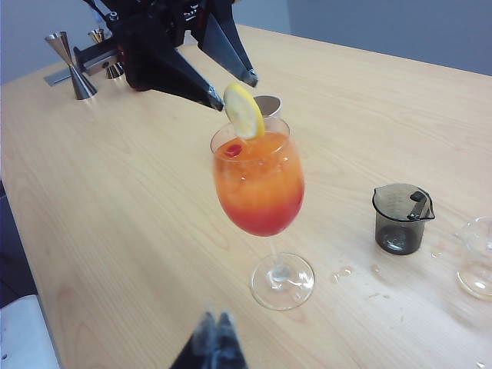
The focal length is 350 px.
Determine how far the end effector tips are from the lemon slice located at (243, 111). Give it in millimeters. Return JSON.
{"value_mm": 216}
